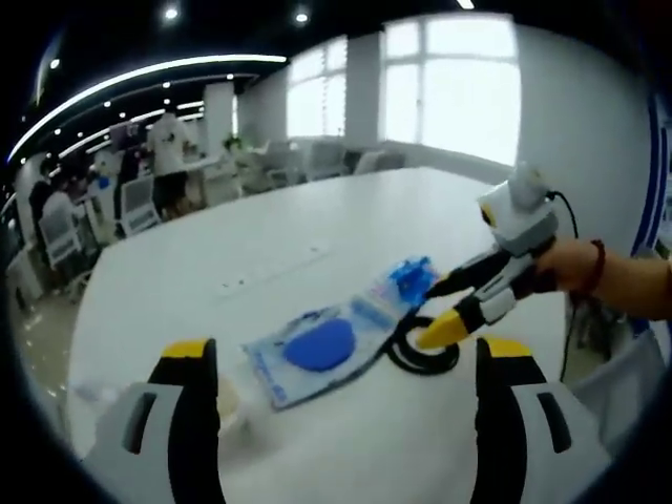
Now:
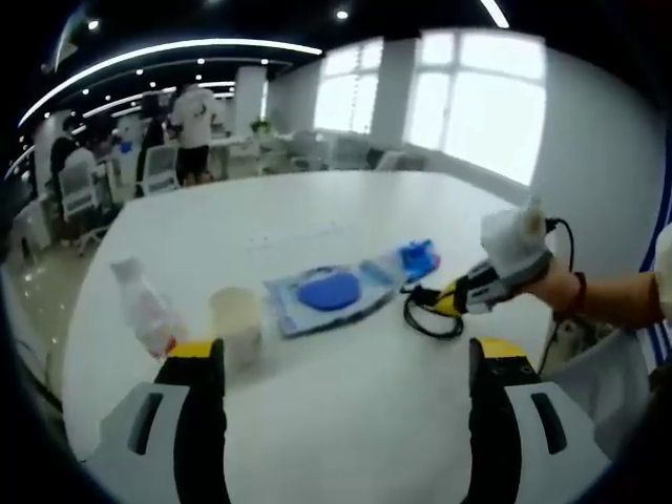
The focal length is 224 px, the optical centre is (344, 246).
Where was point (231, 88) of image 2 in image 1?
[200, 108]
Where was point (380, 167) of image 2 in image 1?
[359, 170]
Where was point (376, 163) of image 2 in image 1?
[355, 166]
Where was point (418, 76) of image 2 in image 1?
[386, 69]
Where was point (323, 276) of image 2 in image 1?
[311, 326]
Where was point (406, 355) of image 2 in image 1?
[415, 408]
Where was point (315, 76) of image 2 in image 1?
[282, 84]
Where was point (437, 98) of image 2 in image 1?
[408, 89]
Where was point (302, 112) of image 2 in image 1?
[274, 123]
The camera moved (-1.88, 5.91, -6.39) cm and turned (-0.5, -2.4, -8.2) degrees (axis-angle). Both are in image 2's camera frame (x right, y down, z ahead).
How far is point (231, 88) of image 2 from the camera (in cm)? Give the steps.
In image 1: (200, 108)
Lens distortion: too large to triangulate
Depth: about 428.3 cm
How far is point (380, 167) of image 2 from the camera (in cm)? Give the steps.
In image 1: (359, 170)
Lens distortion: small
Corrected for the turn = (359, 170) rotated by (0.5, 2.4, 8.2) degrees = (379, 171)
Shift in y = 171 - 167 = 4 px, too small to triangulate
Depth: about 140.4 cm
